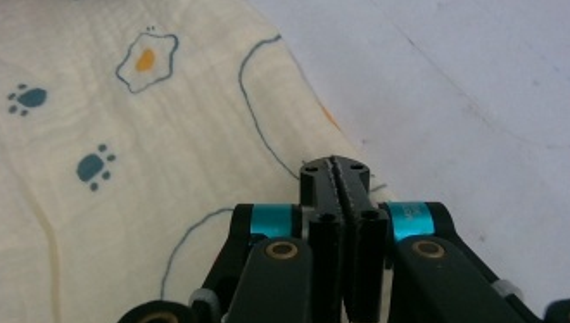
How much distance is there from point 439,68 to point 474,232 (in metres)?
0.066

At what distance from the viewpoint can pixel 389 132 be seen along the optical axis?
13.7cm

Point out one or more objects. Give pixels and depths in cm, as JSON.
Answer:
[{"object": "cloth", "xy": [99, 125], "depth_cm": 15.3}]

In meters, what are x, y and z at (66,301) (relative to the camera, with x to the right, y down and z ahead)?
(-0.072, 0.046, 0.122)

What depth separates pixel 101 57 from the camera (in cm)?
16.9

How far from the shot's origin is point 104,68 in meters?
0.166

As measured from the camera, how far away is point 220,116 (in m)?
0.148

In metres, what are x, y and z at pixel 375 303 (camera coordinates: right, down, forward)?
(0.019, 0.030, 0.078)

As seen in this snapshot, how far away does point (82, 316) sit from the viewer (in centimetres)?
11.9

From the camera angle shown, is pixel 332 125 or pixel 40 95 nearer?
pixel 332 125

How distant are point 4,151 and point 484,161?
0.183 m

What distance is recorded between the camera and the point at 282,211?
3.39 inches

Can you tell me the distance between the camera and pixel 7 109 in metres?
0.162

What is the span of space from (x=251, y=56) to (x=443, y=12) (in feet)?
0.273

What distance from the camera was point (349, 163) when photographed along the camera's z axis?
0.329 ft

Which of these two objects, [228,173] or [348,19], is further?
[348,19]

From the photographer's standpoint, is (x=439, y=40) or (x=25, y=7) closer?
(x=439, y=40)

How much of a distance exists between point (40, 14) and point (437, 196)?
199 millimetres
